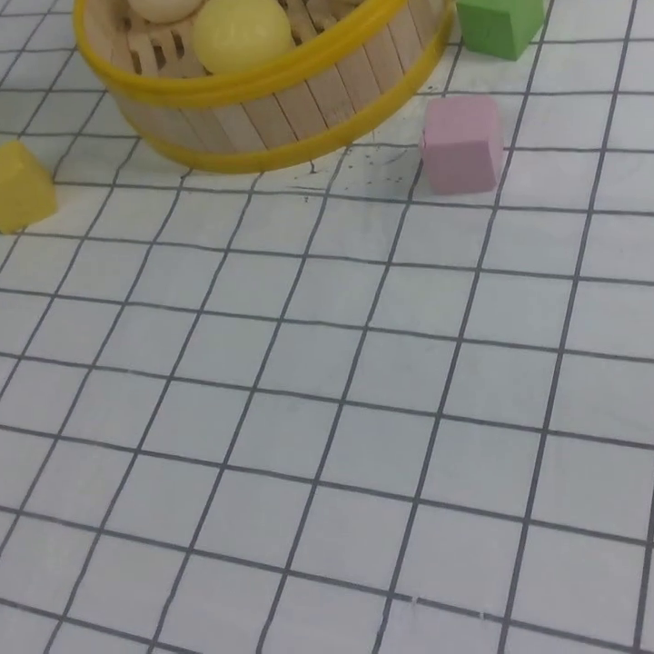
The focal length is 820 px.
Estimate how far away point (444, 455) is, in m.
0.361
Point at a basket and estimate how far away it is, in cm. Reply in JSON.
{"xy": [252, 121], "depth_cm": 44.9}
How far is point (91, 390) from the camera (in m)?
0.431
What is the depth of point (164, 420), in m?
0.409
